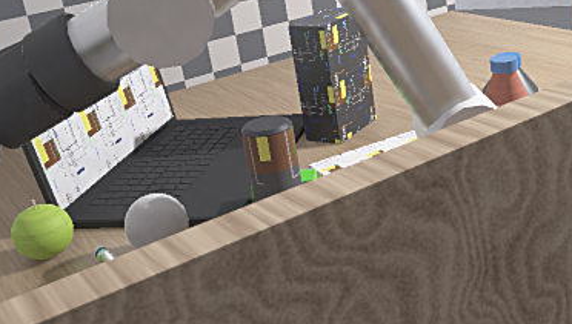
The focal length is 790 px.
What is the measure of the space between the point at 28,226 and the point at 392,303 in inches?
26.92

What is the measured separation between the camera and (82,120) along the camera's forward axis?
1063 mm

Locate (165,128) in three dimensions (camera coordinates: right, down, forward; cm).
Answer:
(-18.2, -5.2, 125.3)

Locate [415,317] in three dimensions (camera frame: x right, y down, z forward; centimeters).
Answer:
(5.0, 6.0, 30.2)

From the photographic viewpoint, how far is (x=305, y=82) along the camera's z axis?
1.10 m

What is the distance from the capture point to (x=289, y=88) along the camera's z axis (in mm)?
1392

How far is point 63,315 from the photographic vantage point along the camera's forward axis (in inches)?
9.10

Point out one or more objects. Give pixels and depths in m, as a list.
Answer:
- box (332, 76): 1.075 m
- ball (154, 220): 0.856 m

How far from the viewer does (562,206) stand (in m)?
0.33

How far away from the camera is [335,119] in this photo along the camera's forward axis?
1.10 m

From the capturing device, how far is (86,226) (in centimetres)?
98.6

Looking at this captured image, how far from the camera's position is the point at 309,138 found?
113.8cm

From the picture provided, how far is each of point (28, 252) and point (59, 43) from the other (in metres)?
0.34

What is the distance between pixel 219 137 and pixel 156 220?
0.34 metres
